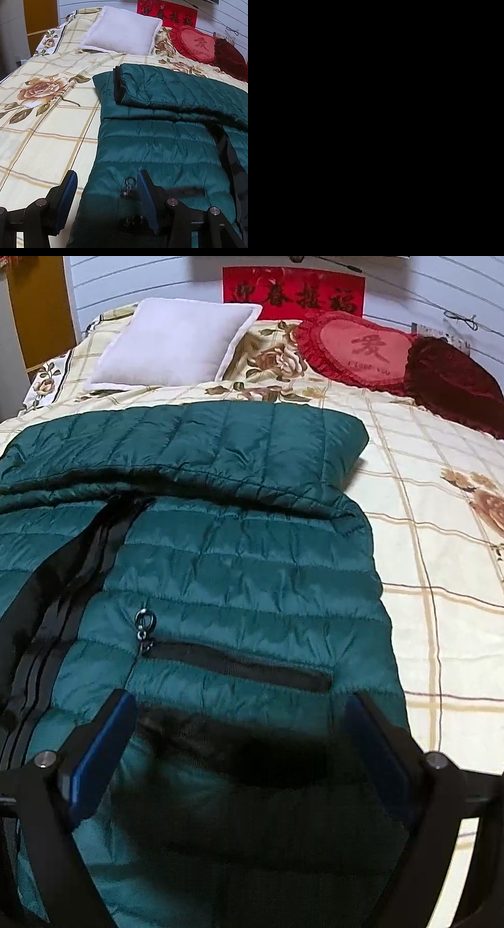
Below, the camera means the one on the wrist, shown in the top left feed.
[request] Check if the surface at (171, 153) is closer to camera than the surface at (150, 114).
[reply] Yes.
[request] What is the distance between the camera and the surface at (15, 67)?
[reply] About 47.9 in.
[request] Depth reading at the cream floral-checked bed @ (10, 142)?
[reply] About 9.2 in.
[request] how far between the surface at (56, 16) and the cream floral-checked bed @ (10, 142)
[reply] About 46.3 in.
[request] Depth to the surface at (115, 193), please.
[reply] About 6.3 in.
